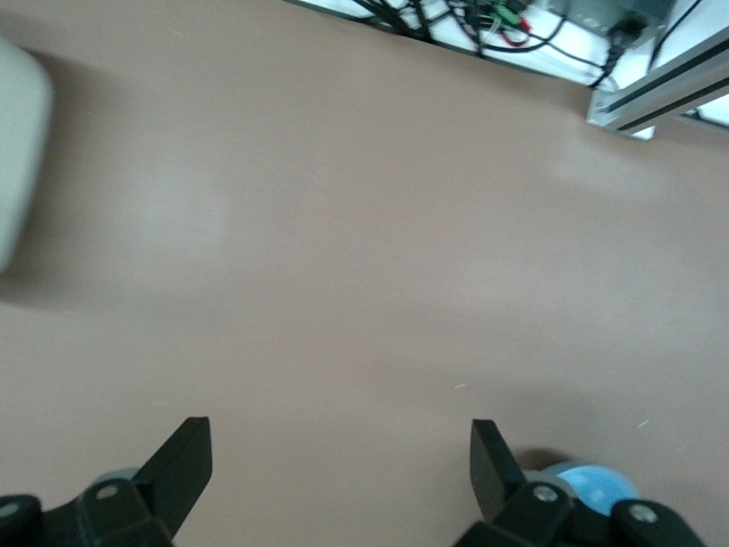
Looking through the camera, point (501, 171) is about 0.507 m away.
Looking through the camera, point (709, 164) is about 0.526 m away.
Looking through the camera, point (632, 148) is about 0.518 m away.
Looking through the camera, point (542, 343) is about 0.518 m away.
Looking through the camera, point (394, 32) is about 0.492 m away.
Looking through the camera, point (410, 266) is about 0.503 m away.
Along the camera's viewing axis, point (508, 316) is 0.514 m out.
